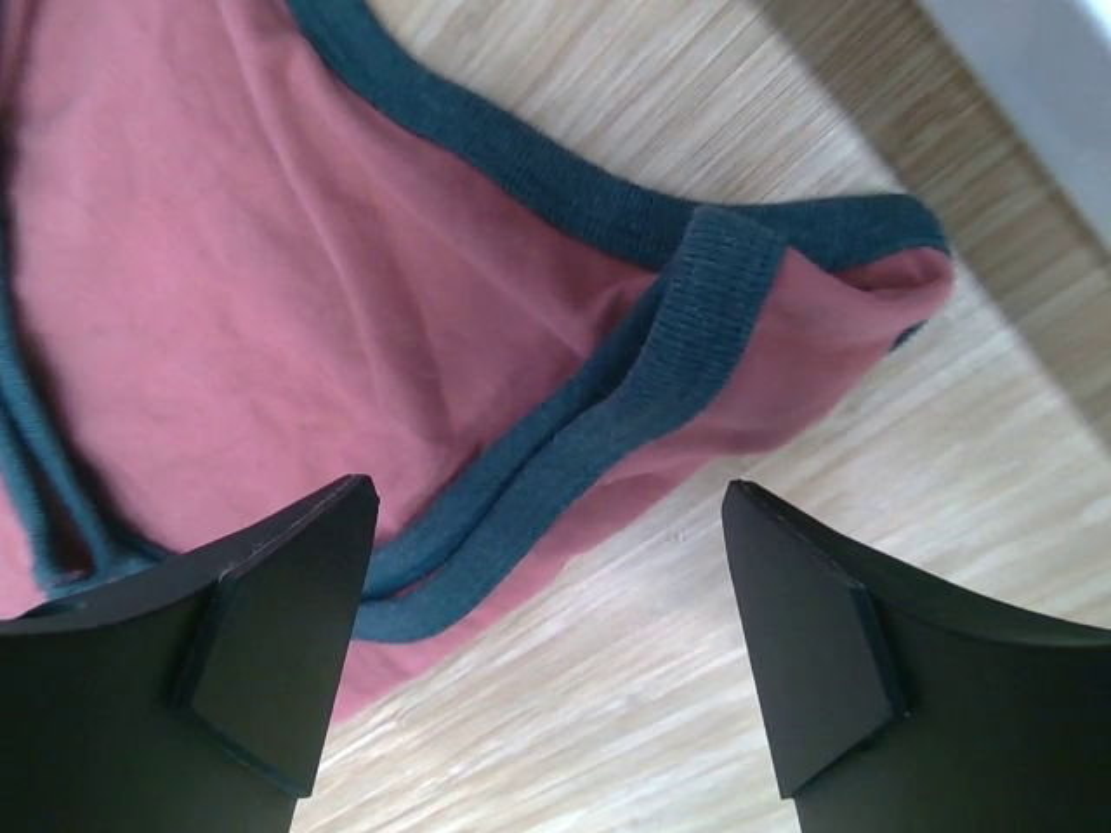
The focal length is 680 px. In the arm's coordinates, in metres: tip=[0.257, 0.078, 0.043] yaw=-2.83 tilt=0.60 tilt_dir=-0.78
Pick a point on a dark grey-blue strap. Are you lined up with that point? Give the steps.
Dark grey-blue strap: at (696, 287)
Going straight down, the gripper lands at: (564, 471)
Offset right in the picture ~ 0.029 m
Offset up in the picture ~ 0.047 m
Picture right, in the arm's axes = (cos(yaw), sin(yaw)) = (cos(-2.83), sin(-2.83)) = (-0.952, -0.307)
Picture up, in the arm's axes = (-sin(yaw), cos(yaw)) = (0.307, -0.952)
Move = offset right * picture right + offset up * picture up = 0.029 * (-0.952, -0.307) + 0.047 * (0.307, -0.952) = (-0.013, -0.054) m
New position = tip + move = (0.257, 0.078) + (-0.013, -0.054) = (0.244, 0.024) m
Length of the move = sqrt((-0.013)**2 + (-0.054)**2) = 0.056 m
Lined up (within 0.02 m)? 0.056 >= 0.02, so no
